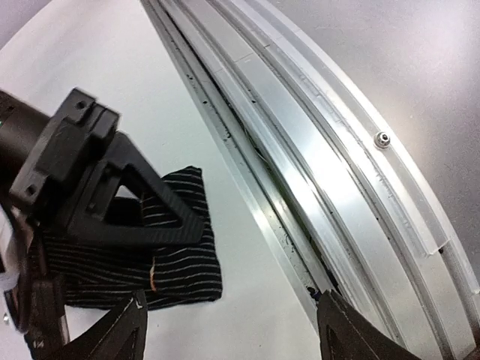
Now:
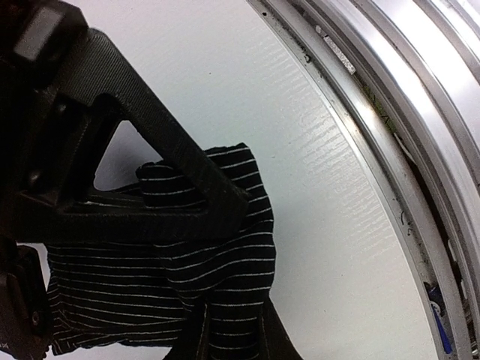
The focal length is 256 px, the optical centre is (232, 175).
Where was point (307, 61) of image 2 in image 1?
[226, 137]
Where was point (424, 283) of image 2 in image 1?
[308, 287]
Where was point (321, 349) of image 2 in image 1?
[226, 325]
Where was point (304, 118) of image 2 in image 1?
[213, 174]
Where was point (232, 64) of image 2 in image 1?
[176, 140]
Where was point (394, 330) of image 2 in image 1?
[277, 313]
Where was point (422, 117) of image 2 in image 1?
[281, 171]
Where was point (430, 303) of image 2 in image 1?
[316, 303]
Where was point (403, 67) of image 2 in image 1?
[273, 141]
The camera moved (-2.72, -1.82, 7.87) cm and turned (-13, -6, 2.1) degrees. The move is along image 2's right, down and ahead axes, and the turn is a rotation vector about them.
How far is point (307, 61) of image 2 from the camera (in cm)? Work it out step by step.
In image 1: (226, 137)
Lens distortion: too large to triangulate
Depth ≈ 12.9 cm
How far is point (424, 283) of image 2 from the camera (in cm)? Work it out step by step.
In image 1: (308, 287)
Lens distortion: too large to triangulate
Depth ≈ 10.6 cm
